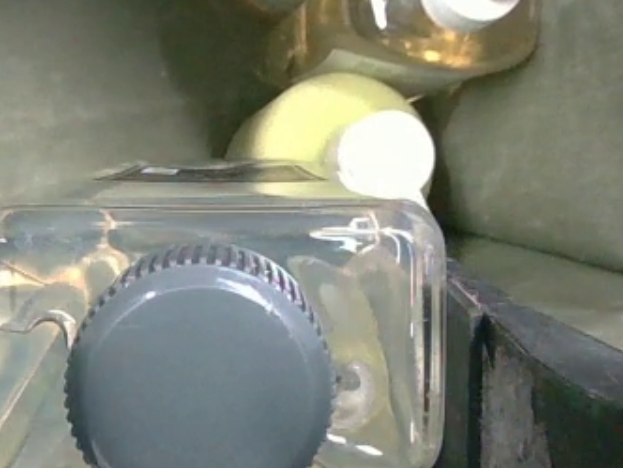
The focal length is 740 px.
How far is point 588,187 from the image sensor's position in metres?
0.261

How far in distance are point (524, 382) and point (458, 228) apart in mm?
266

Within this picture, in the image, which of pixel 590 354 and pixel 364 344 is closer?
pixel 590 354

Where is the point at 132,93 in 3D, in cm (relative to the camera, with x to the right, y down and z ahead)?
(-9.7, -7.6, 39.1)

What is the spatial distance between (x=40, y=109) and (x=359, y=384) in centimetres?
31.8

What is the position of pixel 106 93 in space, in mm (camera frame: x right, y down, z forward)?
(-111, -76, 387)

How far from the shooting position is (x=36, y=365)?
106mm

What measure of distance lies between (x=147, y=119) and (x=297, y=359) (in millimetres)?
320

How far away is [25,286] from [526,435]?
7.0 centimetres

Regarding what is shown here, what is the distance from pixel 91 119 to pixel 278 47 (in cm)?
10.8

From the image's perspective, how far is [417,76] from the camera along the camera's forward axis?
30.4cm

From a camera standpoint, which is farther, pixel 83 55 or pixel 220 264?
pixel 83 55

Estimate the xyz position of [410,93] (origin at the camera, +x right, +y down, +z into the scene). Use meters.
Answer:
(0.044, -0.064, 0.336)

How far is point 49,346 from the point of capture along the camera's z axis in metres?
0.106

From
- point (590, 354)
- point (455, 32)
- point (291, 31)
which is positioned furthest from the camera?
point (291, 31)

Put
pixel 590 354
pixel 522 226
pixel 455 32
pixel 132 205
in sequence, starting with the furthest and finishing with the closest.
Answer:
1. pixel 522 226
2. pixel 455 32
3. pixel 132 205
4. pixel 590 354

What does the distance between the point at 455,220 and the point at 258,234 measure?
0.839 feet

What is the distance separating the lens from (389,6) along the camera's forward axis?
0.882 feet

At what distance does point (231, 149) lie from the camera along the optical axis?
14.84 inches

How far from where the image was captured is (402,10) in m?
0.268

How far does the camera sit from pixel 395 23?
10.63 inches

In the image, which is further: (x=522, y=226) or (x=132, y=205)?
(x=522, y=226)

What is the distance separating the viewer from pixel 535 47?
11.53 inches
